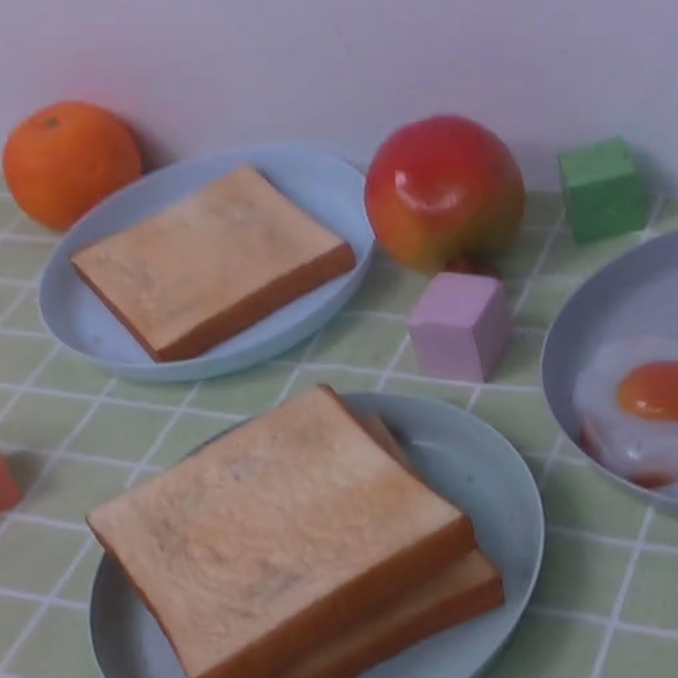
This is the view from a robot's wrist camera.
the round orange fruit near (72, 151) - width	8 cm
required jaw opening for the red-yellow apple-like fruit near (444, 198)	8 cm
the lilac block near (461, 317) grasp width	5 cm
